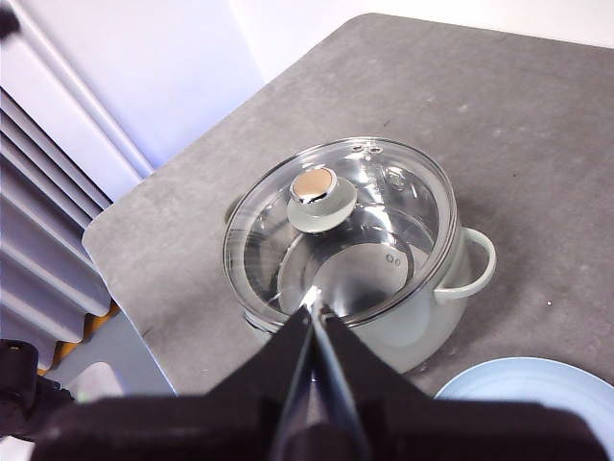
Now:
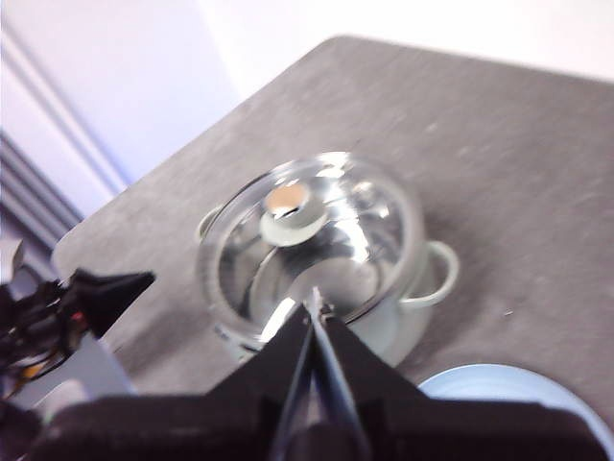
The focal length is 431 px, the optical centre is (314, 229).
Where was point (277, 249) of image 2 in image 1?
[304, 234]
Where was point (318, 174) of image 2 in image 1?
[346, 157]
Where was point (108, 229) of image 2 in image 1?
[135, 214]
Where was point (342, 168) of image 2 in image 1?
[370, 151]
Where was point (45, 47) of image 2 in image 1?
[70, 32]
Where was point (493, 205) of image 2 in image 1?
[531, 189]
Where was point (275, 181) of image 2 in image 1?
[302, 165]
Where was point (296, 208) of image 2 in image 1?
[324, 194]
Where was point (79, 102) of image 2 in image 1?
[104, 87]
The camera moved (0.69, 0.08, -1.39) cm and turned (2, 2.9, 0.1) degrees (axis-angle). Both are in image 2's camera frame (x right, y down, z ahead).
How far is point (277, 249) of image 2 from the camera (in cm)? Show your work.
Match in image 1: (304, 234)
Lens distortion: small
With the camera's turn undone = (304, 234) rotated by (-2, -2.9, -0.1) degrees = (282, 249)
Parallax in x = 282 - 277 = 5 px, too small to triangulate
Depth by eye: about 54.9 cm
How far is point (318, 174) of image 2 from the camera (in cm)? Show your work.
Match in image 1: (346, 157)
Lens distortion: small
With the camera's turn undone = (346, 157) rotated by (-2, -2.9, -0.1) degrees = (324, 173)
Parallax in x = 324 - 318 = 6 px, too small to triangulate
Depth by eye: about 50.4 cm
